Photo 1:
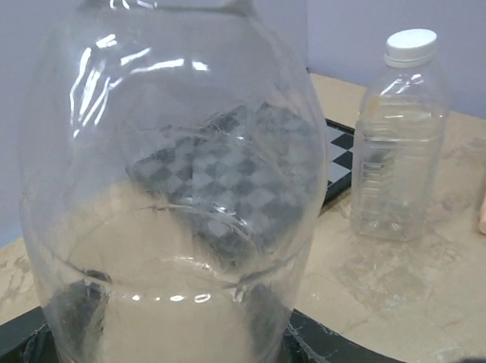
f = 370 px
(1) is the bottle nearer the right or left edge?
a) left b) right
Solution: b
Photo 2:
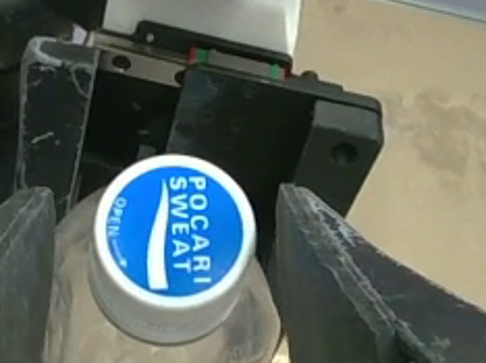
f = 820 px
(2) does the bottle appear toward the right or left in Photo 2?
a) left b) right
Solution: a
